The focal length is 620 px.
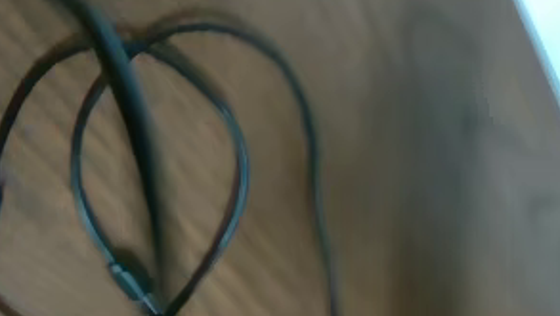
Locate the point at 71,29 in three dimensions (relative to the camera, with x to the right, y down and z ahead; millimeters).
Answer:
(-92, -56, 265)

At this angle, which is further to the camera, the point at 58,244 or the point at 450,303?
the point at 450,303

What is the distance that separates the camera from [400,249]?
1.463ft

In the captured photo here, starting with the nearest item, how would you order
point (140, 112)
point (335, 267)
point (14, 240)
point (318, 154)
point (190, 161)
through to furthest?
point (14, 240)
point (140, 112)
point (190, 161)
point (318, 154)
point (335, 267)

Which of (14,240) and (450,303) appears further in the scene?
(450,303)

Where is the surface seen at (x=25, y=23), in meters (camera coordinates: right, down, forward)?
(-0.107, -0.056, 0.251)

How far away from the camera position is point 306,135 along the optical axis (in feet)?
1.215

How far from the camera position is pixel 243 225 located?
346 mm

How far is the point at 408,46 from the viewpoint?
0.422 metres

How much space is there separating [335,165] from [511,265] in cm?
24.8

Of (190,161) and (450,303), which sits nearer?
(190,161)

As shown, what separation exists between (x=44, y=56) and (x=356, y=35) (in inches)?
7.77

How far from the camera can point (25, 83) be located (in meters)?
0.254

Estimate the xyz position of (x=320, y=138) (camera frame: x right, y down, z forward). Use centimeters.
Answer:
(2.3, -1.1, 37.8)

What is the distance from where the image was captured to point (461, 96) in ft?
1.544

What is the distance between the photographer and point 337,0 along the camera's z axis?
0.373m

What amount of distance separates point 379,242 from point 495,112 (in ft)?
0.513

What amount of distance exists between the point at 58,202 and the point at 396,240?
25.0 cm

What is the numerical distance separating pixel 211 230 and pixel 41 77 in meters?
0.123

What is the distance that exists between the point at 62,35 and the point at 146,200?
8.9 centimetres

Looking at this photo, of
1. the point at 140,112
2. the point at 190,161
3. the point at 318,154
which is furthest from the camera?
the point at 318,154

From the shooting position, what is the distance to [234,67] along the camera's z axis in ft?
1.075

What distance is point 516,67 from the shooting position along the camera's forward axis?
1.692 ft
